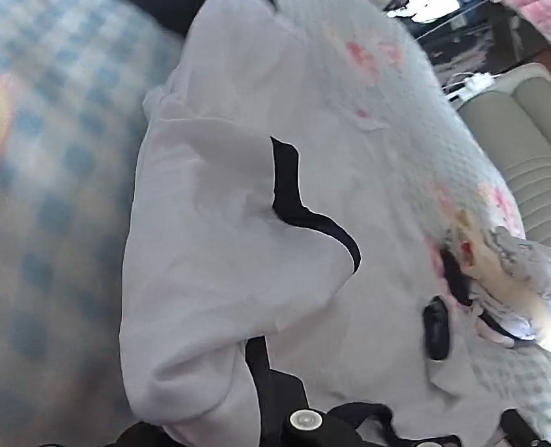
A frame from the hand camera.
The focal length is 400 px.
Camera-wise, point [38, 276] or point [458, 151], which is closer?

Point [38, 276].

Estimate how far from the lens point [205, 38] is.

Approximately 270 mm.

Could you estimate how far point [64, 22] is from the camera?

Approximately 225 mm.

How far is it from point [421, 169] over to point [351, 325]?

Approximately 547 mm.

